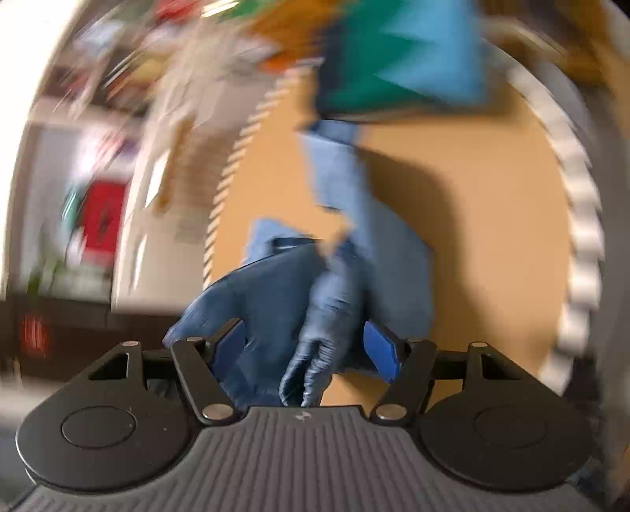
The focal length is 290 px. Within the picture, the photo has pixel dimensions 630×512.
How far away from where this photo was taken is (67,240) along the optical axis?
112.9cm

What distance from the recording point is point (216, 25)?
1.090 metres

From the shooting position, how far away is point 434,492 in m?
0.033

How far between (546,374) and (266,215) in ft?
1.710

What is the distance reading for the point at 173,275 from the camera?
4.568ft

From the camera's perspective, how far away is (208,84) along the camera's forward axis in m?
1.194

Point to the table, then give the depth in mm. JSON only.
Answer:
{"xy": [492, 220], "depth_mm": 232}

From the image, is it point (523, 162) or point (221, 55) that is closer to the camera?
point (523, 162)

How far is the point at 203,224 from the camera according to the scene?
1408 mm

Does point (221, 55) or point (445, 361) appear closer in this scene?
point (445, 361)

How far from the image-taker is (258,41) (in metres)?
1.029

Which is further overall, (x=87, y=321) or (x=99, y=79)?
(x=87, y=321)

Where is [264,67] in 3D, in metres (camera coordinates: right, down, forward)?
(-0.216, -1.032, 1.305)

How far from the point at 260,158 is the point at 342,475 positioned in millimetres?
661

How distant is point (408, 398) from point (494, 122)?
0.953ft

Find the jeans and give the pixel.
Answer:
[343,189]

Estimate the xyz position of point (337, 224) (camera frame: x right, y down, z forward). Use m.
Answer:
(0.043, -0.050, 0.396)

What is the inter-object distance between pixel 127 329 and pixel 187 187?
112.3cm

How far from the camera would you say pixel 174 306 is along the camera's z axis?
4.693 feet
